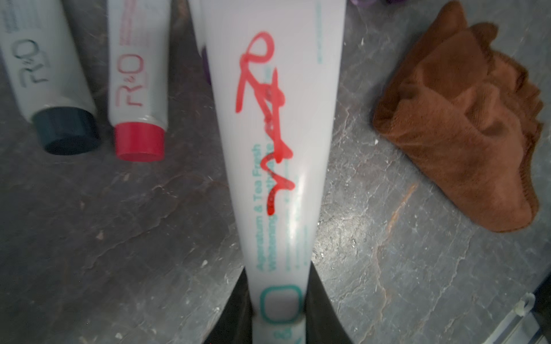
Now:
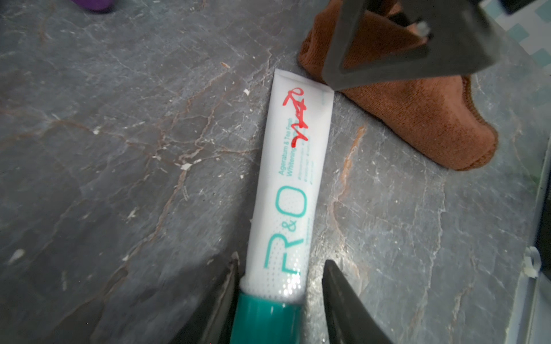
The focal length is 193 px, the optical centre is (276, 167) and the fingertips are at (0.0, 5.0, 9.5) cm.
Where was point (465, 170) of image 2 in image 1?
[495, 232]
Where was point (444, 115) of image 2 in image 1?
[491, 200]
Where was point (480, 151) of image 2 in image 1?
[513, 226]
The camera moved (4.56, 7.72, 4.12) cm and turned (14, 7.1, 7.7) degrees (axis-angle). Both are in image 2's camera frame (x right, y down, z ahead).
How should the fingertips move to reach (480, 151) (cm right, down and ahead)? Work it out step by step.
In image 1: (513, 226)
Lens distortion: small
Corrected for the turn = (513, 226) rotated by (-14, -7.1, -7.7) degrees = (485, 239)
Disparity in y = 239 - 151 = 88 px
Pixels from centre = 239 - 167 = 72 px
Depth = (focal length × move down - pixels from centre × move ahead) / disparity = (193 × 7.72 - 72 × 4.12) / 88 = (1489.96 - 296.64) / 88 = 1193.32 / 88 = 13.6 cm
Right of the camera = (x - centre x) × depth / focal length = (480 - 276) × 13.6 / 193 = 14.4 cm
Down from the camera = (y - centre y) × depth / focal length = (151 - 167) × 13.6 / 193 = -1.1 cm
From the fingertips = (right, down, depth) - fingertips = (14.4, -1.1, 13.6) - (0.0, 5.0, 9.5) = (14.4, -6.1, 4.1) cm
Between the fingers? no
